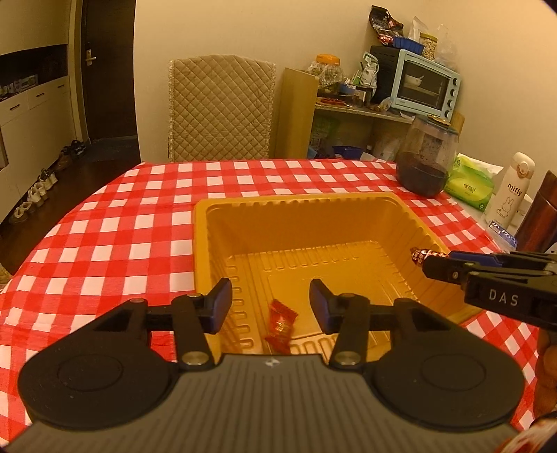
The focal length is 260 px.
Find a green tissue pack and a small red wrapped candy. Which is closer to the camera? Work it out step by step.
Green tissue pack: at (470, 185), depth: about 49.1 cm
Small red wrapped candy: at (280, 326), depth: about 23.2 cm
Depths: 23.2 < 49.1
Closer to the camera: small red wrapped candy
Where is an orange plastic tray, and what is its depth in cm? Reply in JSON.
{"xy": [296, 200], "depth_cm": 30.1}
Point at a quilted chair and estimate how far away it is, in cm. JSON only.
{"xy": [219, 108], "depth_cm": 95.3}
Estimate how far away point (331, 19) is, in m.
0.979
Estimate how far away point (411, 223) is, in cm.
29.9
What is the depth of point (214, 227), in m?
0.279
